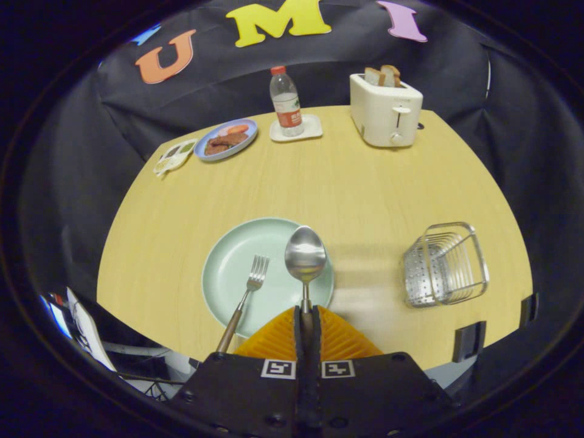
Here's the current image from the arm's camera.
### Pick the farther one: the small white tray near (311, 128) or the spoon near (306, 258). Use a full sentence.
In this photo, of the small white tray near (311, 128) and the spoon near (306, 258), the more distant one is the small white tray.

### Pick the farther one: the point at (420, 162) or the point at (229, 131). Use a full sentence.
In this photo, of the point at (420, 162) and the point at (229, 131), the more distant one is the point at (229, 131).

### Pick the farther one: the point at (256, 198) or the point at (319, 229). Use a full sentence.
In this photo, of the point at (256, 198) and the point at (319, 229), the more distant one is the point at (256, 198).

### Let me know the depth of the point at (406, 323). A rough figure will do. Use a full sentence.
The depth at the point at (406, 323) is 20 cm.

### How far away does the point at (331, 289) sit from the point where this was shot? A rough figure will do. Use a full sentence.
From where the picture was taken, the point at (331, 289) is about 23 cm away.

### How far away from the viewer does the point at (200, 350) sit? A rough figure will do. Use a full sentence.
Relative to the camera, the point at (200, 350) sits at a depth of 22 cm.

